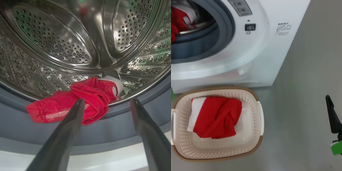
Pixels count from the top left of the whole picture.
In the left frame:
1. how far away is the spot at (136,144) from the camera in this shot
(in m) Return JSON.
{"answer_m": 0.174}
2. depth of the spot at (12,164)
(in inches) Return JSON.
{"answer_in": 6.6}
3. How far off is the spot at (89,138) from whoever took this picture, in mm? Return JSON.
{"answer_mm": 206}
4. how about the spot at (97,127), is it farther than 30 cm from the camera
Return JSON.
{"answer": false}
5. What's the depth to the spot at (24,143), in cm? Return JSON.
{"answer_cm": 18.0}
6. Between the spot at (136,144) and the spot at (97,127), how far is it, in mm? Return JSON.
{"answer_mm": 73}
